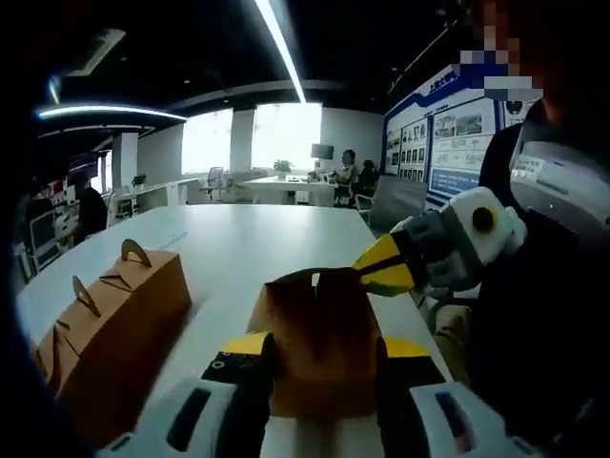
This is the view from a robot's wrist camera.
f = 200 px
What depth does the camera see the surface at (x=381, y=188) at, in feet? No need to be exact. Tell me briefly. Answer: That's 5 ft.
If I'm looking through this camera, how far away is the surface at (x=303, y=149), in feet? No need to be exact. Tell me briefly. Answer: It's about 13 ft away.
From the camera's point of view, is the surface at (x=462, y=122) or the surface at (x=172, y=348) farther away? Tell me briefly. Answer: The surface at (x=462, y=122) is deeper.
Please report the distance between the lens and the surface at (x=370, y=121). Give it in feet. No need to be exact. Tell me briefly. Answer: Roughly 12 ft.
how far away is the surface at (x=268, y=158) from the camera in this shot
Give it in feet. No need to be exact. Tell me briefly. Answer: About 13 ft from the camera.
Check whether the distance from the camera to the surface at (x=193, y=236) exceeds 0.8 ft. Answer: Yes
Determine the distance from the surface at (x=193, y=236) to the surface at (x=268, y=158). Give it in feet. No need to be exact. Tell me briefly. Answer: It's about 13 ft.
